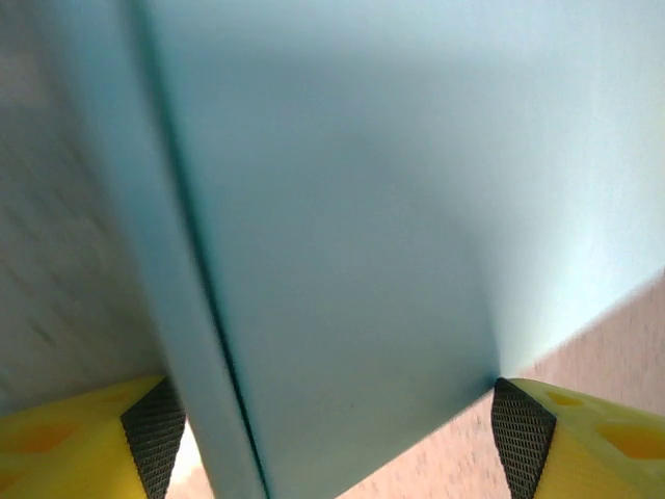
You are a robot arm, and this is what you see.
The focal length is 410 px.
Does the spot at pixel 387,475 appear deeper in the image than the spot at pixel 5,297? Return a boolean.
=> True
How far from the camera would you say the spot at pixel 20,315 is? Tell me briefly.
=> 0.075 m from the camera.
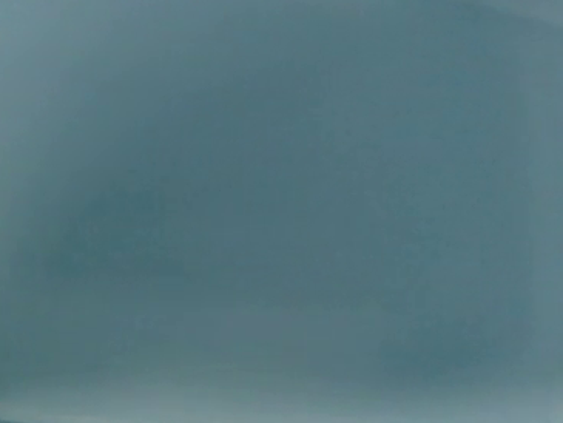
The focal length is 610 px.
How far from the camera would you say the spot at pixel 454,335 is? Tell me briefly.
=> 0.137 m from the camera.
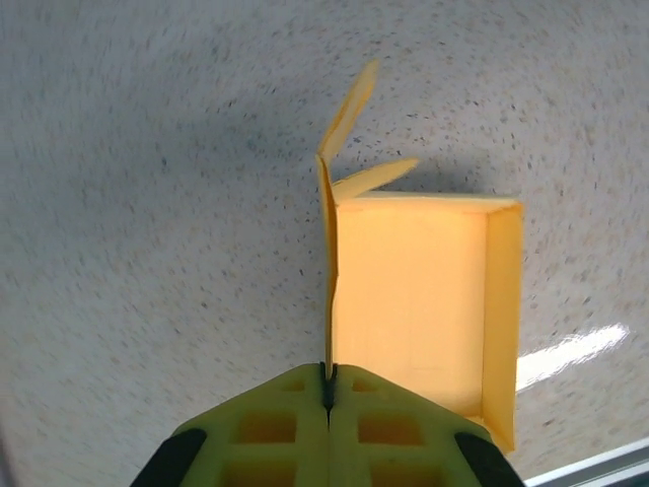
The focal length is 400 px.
How far from the camera would you say the spot at pixel 599,185 is? Tell me briefly.
=> 0.255 m from the camera.
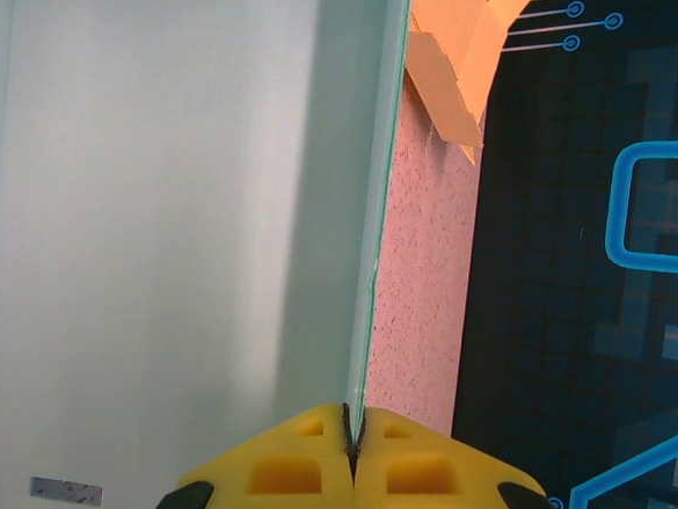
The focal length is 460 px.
How far from the camera would you say the spot at pixel 180,365 is? Tell me briefly.
=> 0.152 m from the camera.
